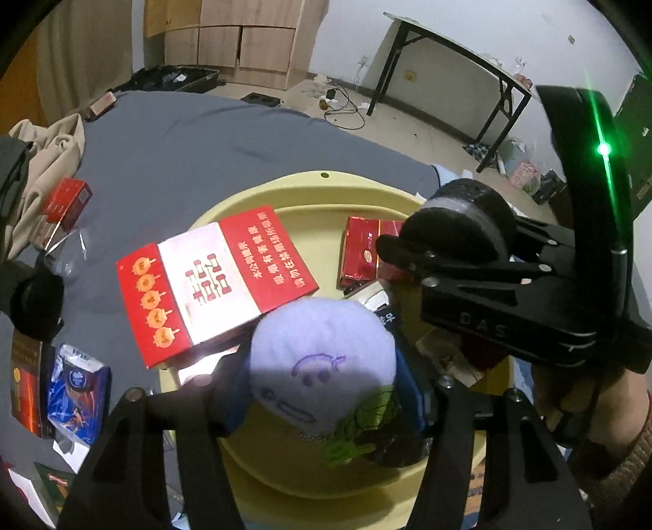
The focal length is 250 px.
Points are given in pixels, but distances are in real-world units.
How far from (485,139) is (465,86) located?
16.91 inches

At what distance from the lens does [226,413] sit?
2.48 inches

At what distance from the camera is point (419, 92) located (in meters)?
1.31

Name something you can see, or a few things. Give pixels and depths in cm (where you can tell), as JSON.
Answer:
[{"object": "red-and-white carton", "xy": [212, 281]}, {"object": "lilac plush ball", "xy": [321, 362], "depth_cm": 8.8}, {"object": "yellow basin", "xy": [309, 191], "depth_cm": 18.6}]

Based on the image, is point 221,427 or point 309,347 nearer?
point 221,427

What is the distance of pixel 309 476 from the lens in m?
0.11

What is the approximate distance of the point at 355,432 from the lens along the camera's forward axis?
8.9cm

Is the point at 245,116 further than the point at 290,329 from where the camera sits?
Yes

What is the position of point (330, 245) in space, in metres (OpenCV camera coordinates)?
(0.007, -0.018, 0.194)

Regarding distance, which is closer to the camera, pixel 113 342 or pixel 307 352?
pixel 307 352

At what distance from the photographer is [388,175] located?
25.4cm

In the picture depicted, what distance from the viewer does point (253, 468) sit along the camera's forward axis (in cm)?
10.6

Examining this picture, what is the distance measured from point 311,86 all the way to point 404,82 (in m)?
0.64

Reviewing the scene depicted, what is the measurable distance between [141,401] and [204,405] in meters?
0.02

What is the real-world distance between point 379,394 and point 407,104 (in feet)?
6.16

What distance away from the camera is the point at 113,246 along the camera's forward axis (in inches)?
6.01

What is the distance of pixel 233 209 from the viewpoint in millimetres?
162

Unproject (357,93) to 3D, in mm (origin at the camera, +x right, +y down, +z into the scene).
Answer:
(252, -1221, 1423)
